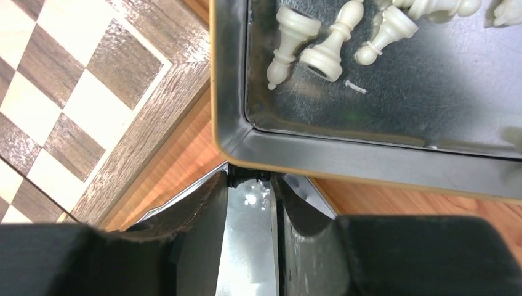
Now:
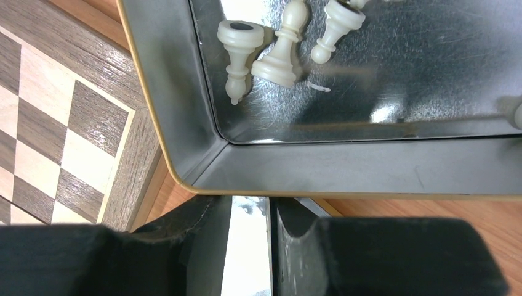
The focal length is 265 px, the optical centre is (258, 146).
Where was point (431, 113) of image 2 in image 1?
[452, 129]
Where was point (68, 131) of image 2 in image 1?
[85, 72]
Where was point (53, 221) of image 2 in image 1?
[31, 172]
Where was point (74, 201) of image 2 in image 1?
[66, 153]
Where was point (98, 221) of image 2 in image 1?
[88, 179]
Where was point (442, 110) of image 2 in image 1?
[463, 128]
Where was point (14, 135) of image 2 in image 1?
[14, 66]
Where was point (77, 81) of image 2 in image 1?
[114, 19]
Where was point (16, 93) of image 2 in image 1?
[35, 18]
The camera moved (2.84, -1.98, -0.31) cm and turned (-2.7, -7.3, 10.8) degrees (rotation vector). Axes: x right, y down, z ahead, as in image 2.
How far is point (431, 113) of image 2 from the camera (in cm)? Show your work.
Same point in image 1: (452, 129)
Lens distortion: small
Without the rotation = (452, 129) rotated by (2.7, 7.3, -10.8) degrees = (502, 70)
Disparity in x = 502 - 431 = 71 px
Pixels from centre = 502 - 258 = 244 px
Depth = (focal length · move right - pixels from centre · move ahead) / disparity = (265 · 2.84 - 244 · (-0.31)) / 71 = (752.6 - (-75.64)) / 71 = 828.24 / 71 = 11.7 cm
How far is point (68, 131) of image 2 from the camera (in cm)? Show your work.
Same point in image 1: (85, 72)
Lens distortion: small
Without the rotation = (85, 72) rotated by (2.7, 7.3, -10.8) degrees = (117, 93)
Disparity in x = 117 - 68 = 49 px
Pixels from centre = 117 - 258 = -141 px
Depth = (focal length · move right - pixels from centre · move ahead) / disparity = (265 · 2.84 - (-141) · (-0.31)) / 49 = (752.6 - 43.71) / 49 = 708.89 / 49 = 14.5 cm
